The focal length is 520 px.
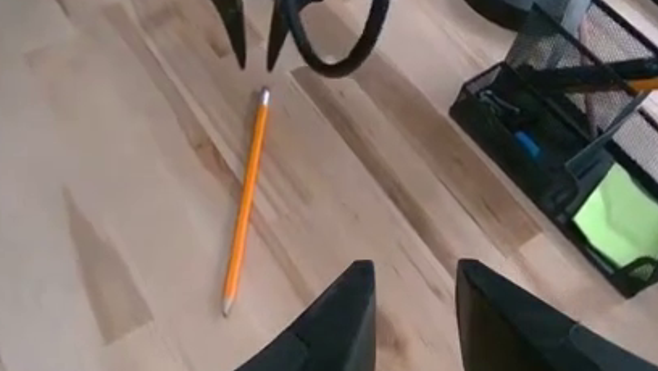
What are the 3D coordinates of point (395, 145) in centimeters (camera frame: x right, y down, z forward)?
(5.5, -3.2, 42.3)

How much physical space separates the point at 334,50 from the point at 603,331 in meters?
0.312

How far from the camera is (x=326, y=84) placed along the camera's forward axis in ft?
1.461

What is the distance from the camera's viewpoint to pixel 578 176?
400 mm

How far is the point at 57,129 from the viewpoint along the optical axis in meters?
0.400

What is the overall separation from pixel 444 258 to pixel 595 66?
6.86 inches

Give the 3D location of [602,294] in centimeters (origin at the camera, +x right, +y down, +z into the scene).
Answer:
(20.5, 8.1, 37.6)

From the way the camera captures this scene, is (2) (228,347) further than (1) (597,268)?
No

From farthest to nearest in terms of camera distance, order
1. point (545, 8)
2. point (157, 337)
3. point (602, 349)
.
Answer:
point (545, 8)
point (157, 337)
point (602, 349)

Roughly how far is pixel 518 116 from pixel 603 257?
0.130 meters

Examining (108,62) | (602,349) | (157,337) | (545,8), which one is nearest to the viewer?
(602,349)

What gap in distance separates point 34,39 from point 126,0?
8.0 cm

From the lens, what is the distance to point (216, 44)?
0.455 metres

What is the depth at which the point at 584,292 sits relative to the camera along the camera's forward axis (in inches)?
14.80

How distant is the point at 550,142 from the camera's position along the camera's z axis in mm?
397

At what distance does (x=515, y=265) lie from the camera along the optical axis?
0.381 m

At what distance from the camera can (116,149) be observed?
0.397m

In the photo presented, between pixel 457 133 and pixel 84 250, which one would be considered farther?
pixel 457 133

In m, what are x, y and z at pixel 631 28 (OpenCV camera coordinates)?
(0.224, -0.116, 0.371)

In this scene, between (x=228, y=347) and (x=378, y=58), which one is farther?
(x=378, y=58)

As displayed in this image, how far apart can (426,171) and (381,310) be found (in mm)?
119

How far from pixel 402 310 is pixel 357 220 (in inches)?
2.88

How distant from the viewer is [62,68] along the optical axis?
0.427m
